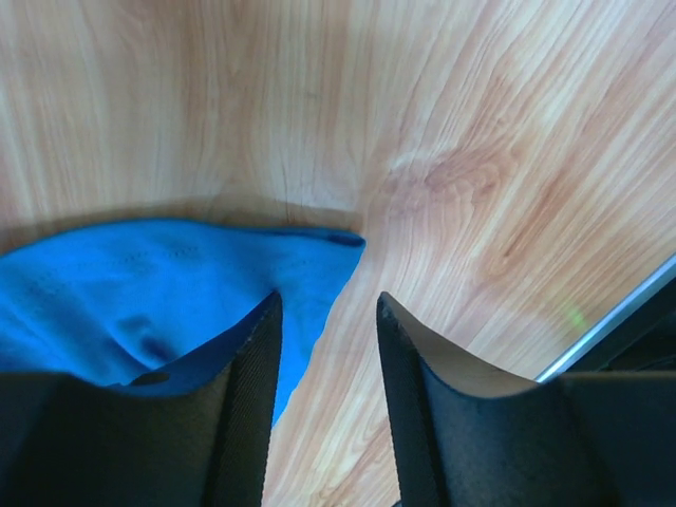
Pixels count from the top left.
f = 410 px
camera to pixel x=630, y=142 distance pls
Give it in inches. 5.0
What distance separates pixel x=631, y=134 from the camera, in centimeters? 12.6
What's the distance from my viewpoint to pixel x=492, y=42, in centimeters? 10.3
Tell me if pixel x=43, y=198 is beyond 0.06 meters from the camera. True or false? true
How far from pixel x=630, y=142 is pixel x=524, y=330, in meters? 0.099
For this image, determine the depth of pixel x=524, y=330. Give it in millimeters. 195
